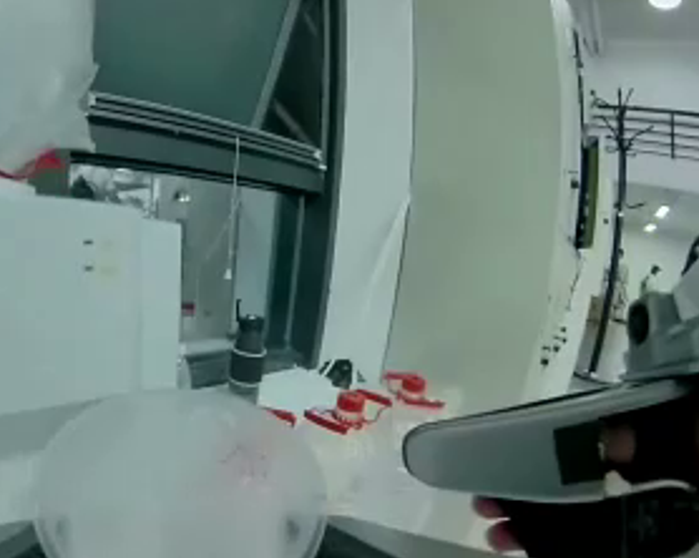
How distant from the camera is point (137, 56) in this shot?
89.0 cm

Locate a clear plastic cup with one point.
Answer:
(177, 539)

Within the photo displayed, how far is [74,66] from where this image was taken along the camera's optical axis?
0.747ft

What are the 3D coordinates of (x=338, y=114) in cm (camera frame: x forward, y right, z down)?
(130.1, -1.2, -54.9)

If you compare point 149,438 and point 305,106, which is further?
point 305,106

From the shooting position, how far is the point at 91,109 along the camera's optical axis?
642mm

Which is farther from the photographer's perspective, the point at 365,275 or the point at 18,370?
the point at 365,275

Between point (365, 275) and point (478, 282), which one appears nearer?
point (478, 282)

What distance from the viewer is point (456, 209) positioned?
1131 millimetres

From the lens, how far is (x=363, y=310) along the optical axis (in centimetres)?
127.8

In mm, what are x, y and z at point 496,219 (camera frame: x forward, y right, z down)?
(1070, 386, -154)

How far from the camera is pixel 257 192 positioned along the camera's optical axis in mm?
1493

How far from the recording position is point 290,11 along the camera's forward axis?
1.29 metres

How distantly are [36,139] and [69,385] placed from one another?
19.7cm

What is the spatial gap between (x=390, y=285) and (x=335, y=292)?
0.696 feet

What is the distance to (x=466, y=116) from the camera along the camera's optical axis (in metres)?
1.10

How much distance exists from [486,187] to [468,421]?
40.43 inches

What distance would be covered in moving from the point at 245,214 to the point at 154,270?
56.10 inches
